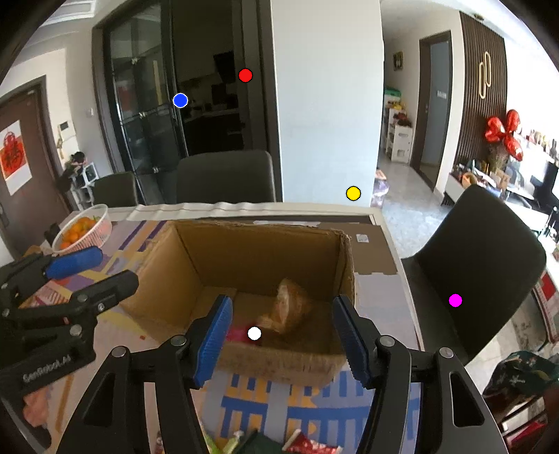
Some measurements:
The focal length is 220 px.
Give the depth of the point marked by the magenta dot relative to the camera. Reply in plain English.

That's 45.5 cm.

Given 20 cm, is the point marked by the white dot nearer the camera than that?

no

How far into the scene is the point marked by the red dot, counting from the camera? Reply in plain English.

Roughly 118.9 cm.

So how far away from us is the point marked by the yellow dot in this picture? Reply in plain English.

I'd say 135.6 cm.

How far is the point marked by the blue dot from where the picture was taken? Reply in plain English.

Around 126.1 cm.

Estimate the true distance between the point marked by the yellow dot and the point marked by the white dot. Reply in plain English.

That's roughly 125.8 cm.

